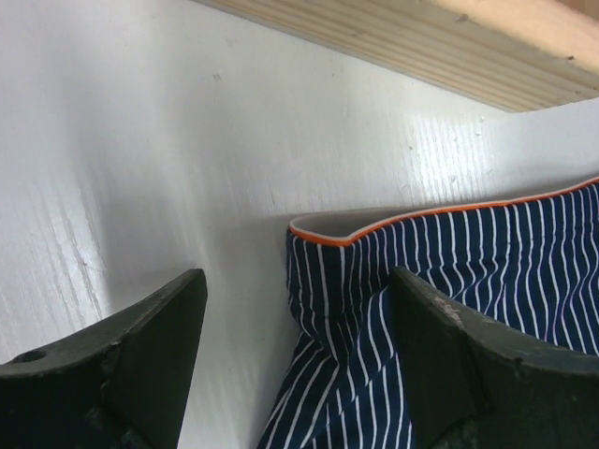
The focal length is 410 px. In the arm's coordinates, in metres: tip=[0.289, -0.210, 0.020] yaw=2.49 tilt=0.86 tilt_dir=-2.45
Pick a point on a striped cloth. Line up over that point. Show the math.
Striped cloth: at (566, 261)
Going straight down, the gripper lands at: (294, 275)
Offset right in the picture ≈ 0.138 m
Offset up in the picture ≈ -0.001 m
Picture right, in the arm's axes = (cos(yaw), sin(yaw)) = (cos(2.49), sin(2.49)) = (-0.795, 0.606)
Picture up, in the arm's axes = (-sin(yaw), cos(yaw)) = (-0.606, -0.795)
Move = offset right * picture right + offset up * picture up = 0.138 * (-0.795, 0.606) + (-0.001) * (-0.606, -0.795) = (-0.109, 0.084) m
Target = tip + move = (0.289, -0.210) + (-0.109, 0.084) = (0.180, -0.126) m
Distance to move = sqrt((-0.109)^2 + 0.084^2) = 0.138 m
Lined up before the move (within 0.02 m)? 0.138 >= 0.02, so no
